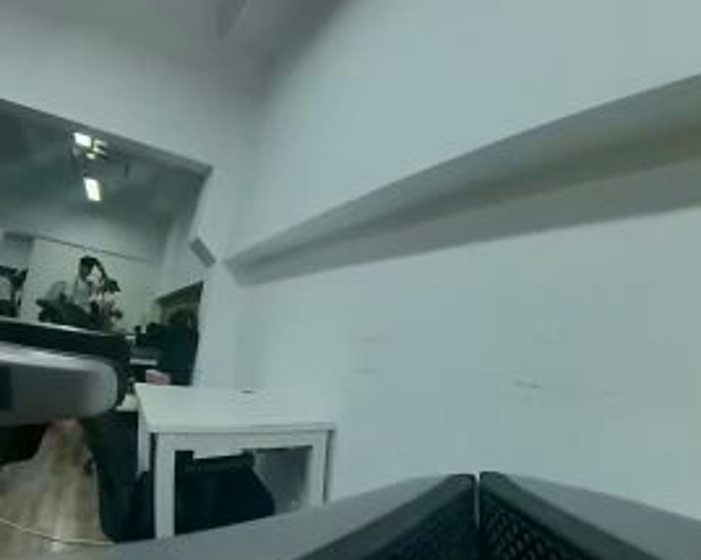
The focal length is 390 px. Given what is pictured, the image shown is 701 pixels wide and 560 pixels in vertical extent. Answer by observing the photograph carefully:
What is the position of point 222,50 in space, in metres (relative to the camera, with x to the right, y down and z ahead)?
(-1.102, -1.794, 3.001)

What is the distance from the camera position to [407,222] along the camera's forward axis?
1254 mm

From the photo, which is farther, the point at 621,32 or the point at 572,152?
the point at 572,152

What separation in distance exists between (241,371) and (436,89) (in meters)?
2.06

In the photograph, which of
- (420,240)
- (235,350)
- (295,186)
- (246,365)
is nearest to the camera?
(420,240)

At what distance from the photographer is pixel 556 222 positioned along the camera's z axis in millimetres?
763

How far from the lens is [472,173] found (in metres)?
0.92

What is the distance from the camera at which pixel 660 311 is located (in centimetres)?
53.4

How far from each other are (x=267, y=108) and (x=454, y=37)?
6.733 feet

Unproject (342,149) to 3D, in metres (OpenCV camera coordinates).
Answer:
(-0.041, -0.473, 1.432)

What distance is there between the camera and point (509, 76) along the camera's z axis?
764 mm

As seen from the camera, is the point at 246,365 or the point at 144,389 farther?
the point at 246,365

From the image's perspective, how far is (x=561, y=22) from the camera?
2.154 ft

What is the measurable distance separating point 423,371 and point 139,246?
23.713ft

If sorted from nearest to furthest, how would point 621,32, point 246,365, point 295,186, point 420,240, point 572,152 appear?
point 621,32 → point 572,152 → point 420,240 → point 295,186 → point 246,365

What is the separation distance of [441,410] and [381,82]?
3.552 feet

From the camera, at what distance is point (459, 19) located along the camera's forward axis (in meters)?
0.98

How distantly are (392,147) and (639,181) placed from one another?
2.327ft

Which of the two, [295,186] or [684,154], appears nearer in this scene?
[684,154]

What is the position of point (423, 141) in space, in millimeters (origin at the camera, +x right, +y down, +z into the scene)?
(179, -365, 995)

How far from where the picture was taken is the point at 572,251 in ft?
2.36

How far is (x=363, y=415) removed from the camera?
1.26 metres

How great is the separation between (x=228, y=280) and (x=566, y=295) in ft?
8.17
